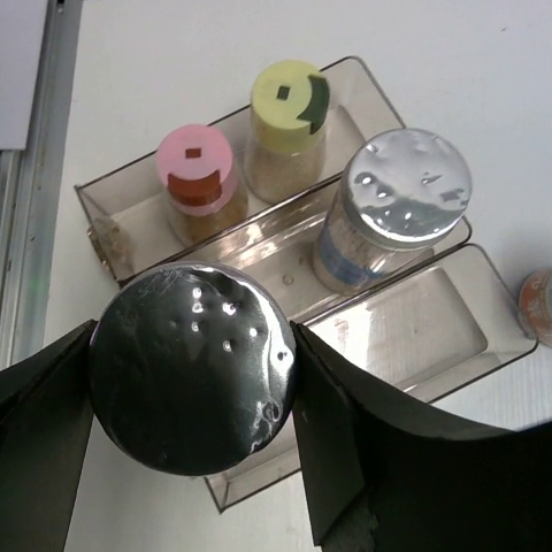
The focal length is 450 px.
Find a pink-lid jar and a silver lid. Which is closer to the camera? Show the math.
Pink-lid jar: at (196, 163), depth: about 26.5 cm
Silver lid: at (407, 186), depth: about 20.8 cm
Depths: 20.8 < 26.5
Answer: silver lid
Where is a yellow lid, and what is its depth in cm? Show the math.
Location: (290, 94)
Edges: (284, 153), (294, 61)
Size in the image = sqrt((294 - 284)^2 + (153 - 61)^2) = 93 px
True size: about 5.5 cm
Distance = focal length * true size / size in the image = 450 * 5.5 / 93 = 26.6 cm
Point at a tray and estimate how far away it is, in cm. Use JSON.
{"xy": [131, 236], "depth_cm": 37.6}
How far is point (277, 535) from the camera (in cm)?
32.6
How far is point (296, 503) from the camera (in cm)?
32.9
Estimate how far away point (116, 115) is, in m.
0.400
